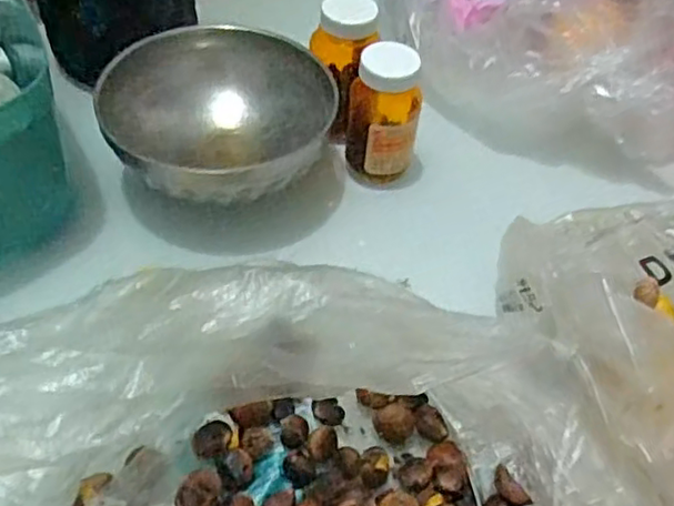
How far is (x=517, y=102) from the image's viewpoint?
1.697 ft

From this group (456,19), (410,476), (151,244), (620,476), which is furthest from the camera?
(456,19)

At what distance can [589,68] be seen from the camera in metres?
0.490

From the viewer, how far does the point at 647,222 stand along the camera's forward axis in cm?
45.7

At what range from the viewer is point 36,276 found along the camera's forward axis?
0.446 meters

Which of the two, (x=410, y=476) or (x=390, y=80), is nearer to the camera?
(x=410, y=476)

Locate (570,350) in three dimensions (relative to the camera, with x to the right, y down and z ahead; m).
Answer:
(0.118, 0.049, 0.352)

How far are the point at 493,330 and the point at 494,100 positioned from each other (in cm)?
24.6

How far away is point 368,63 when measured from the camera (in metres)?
0.458

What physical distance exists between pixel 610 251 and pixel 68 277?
1.148 feet

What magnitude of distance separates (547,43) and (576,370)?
264 mm

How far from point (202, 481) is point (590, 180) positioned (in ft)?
1.174

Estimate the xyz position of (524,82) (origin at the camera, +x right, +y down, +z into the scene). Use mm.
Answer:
(137, -124, 508)

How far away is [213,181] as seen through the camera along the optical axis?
1.425 feet

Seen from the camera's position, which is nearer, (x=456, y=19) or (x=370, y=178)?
(x=370, y=178)

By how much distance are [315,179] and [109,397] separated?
299 mm

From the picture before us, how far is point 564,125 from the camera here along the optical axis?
51.4 centimetres

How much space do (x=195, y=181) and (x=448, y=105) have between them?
0.214 meters

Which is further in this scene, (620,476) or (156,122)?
(156,122)

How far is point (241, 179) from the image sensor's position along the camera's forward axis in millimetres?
438

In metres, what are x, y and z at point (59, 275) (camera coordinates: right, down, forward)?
(-0.177, 0.015, 0.455)

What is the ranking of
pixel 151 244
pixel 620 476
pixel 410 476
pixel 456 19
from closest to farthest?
pixel 620 476 < pixel 410 476 < pixel 151 244 < pixel 456 19

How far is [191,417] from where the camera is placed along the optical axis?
377mm
